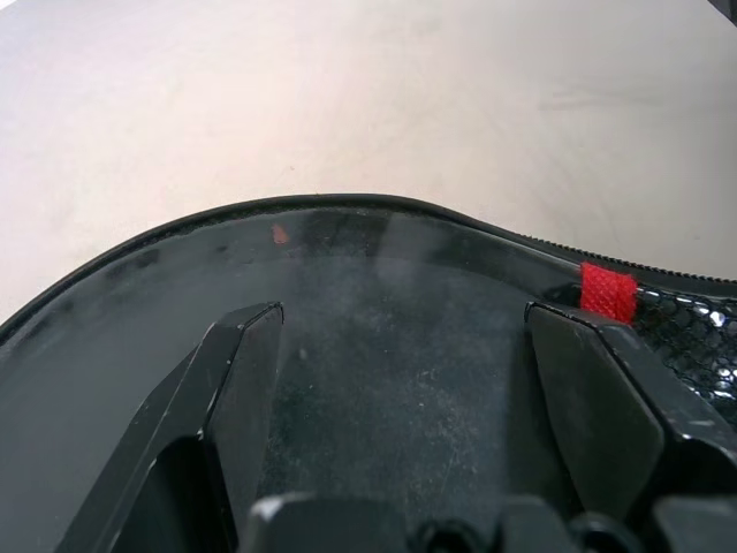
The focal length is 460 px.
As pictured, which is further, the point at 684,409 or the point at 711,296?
the point at 711,296

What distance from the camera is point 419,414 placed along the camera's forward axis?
0.321 feet

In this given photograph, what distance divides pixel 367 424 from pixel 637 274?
69mm

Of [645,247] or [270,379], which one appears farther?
[645,247]

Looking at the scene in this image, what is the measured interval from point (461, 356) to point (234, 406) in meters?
0.056

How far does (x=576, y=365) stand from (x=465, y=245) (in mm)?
48

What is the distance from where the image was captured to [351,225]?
133mm

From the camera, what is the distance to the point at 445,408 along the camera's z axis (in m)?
0.098

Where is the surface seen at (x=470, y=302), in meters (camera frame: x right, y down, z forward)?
(0.026, 0.006, 0.113)

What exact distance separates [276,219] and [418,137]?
71mm

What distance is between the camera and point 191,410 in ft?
0.202

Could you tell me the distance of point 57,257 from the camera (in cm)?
15.6

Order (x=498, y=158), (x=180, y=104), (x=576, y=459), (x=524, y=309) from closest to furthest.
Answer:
(x=576, y=459) < (x=524, y=309) < (x=498, y=158) < (x=180, y=104)

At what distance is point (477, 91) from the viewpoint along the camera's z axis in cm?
18.6

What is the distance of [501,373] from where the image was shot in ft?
0.331

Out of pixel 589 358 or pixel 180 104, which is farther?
pixel 180 104

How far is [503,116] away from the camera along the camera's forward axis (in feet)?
0.573

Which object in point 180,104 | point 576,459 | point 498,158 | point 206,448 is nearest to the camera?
point 206,448

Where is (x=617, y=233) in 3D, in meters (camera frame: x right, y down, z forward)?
(0.076, -0.014, 0.136)

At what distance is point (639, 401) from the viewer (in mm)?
63

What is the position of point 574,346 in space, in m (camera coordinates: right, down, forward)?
(0.039, 0.013, 0.085)
